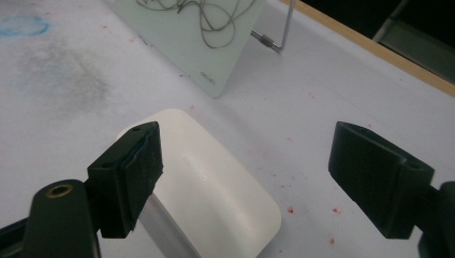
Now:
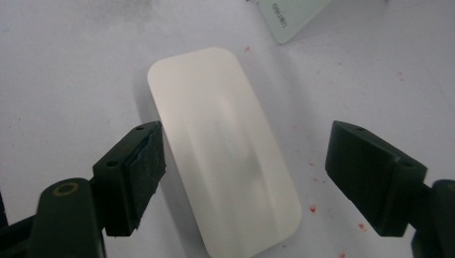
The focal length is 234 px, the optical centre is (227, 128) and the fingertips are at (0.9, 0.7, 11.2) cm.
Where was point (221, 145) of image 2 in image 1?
[192, 173]
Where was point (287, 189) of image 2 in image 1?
[260, 194]
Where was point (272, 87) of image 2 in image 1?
[221, 128]
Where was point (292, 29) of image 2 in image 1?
[220, 84]
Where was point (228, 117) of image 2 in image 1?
[193, 152]
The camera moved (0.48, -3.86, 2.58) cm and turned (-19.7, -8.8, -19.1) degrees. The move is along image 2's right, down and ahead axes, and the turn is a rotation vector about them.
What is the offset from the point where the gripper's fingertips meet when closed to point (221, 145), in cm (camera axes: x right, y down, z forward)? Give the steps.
In image 1: (192, 173)
Lens distortion: small
Without the rotation = (192, 173) rotated by (19.7, 8.8, 19.1) degrees = (229, 85)
Shift in y = 85 - 145 = -60 px
Pixels from centre = 85 - 128 = -43 px
Depth = (focal length × move down - pixels from centre × move ahead) / shift = (234 × (-3.86) - (-43) × 2.58) / (-60) = (-903.24 - (-110.94)) / (-60) = -792.3 / (-60) = 13.2 cm
Right of the camera = (x - centre x) × depth / focal length = (221 - 227) × 13.2 / 234 = -0.3 cm
Down from the camera = (y - centre y) × depth / focal length = (145 - 128) × 13.2 / 234 = 1.0 cm
From the fingertips = (right, down, depth) - fingertips = (-0.3, 1.0, 13.2) - (0.9, 0.7, 11.2) = (-1.2, 0.3, 2.0) cm
Between the fingers? no
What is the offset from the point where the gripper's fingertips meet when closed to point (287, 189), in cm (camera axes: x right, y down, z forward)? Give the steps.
In image 1: (260, 194)
Lens distortion: small
Without the rotation = (260, 194) rotated by (19.7, 8.8, 19.1) degrees = (285, 127)
Shift in y = 127 - 189 = -62 px
Pixels from centre = 127 - 128 = -1 px
Depth = (focal length × move down - pixels from centre × move ahead) / shift = (234 × (-3.86) - (-1) × 2.58) / (-62) = (-903.24 - (-2.58)) / (-62) = -900.66 / (-62) = 14.5 cm
Right of the camera = (x - centre x) × depth / focal length = (287 - 227) × 14.5 / 234 = 3.7 cm
Down from the camera = (y - centre y) × depth / focal length = (189 - 128) × 14.5 / 234 = 3.8 cm
From the fingertips = (right, down, depth) - fingertips = (3.7, 3.8, 14.5) - (0.9, 0.7, 11.2) = (2.8, 3.1, 3.3) cm
Between the fingers? no
